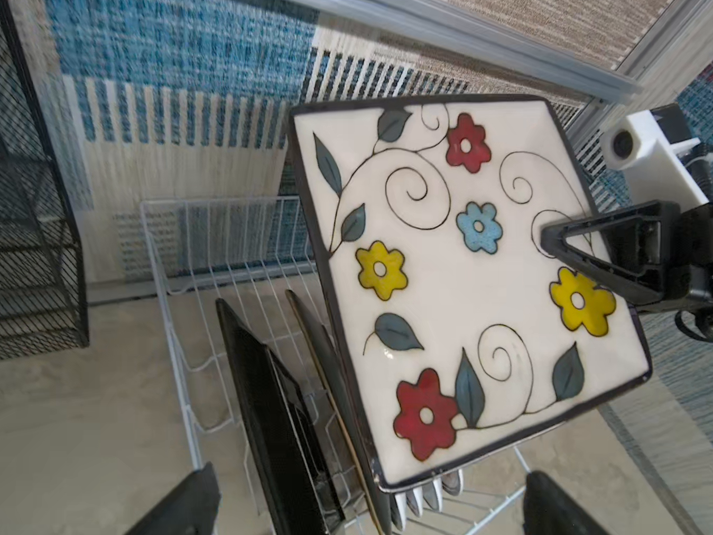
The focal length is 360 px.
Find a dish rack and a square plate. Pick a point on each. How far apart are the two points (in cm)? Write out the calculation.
Dish rack: at (231, 248), depth ≈ 53.3 cm
Square plate: at (484, 343), depth ≈ 21.8 cm
Gap in the image plane ≈ 29.0 cm
Depth gap = 53.3 - 21.8 = 31.5 cm
Distance = √(gap in the image plane² + depth gap²) = √(29.0² + 31.5²) = 42.8 cm
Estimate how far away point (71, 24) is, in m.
0.280
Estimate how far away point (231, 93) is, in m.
0.376
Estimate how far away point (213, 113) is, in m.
0.384
